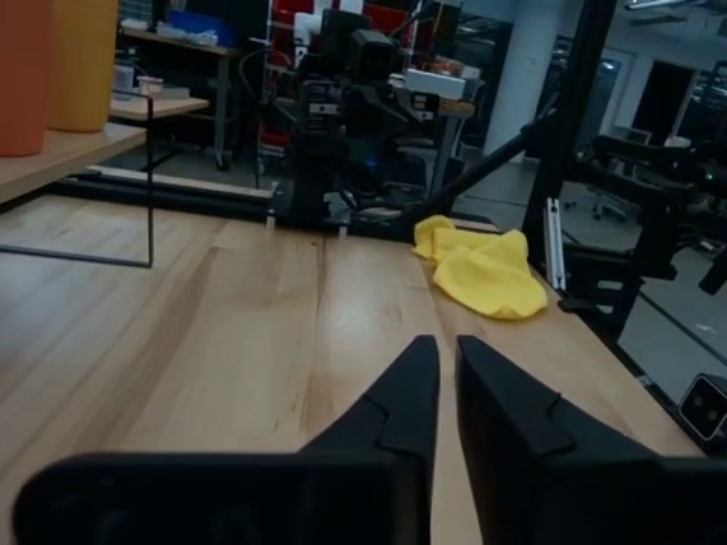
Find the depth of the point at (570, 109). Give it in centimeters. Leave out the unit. 71.1
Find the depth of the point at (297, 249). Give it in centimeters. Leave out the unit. 67.7
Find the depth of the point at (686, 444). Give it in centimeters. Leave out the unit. 38.5
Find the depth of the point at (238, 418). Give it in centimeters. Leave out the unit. 34.8
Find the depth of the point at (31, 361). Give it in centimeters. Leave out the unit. 38.1
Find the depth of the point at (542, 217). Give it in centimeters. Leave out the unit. 77.9
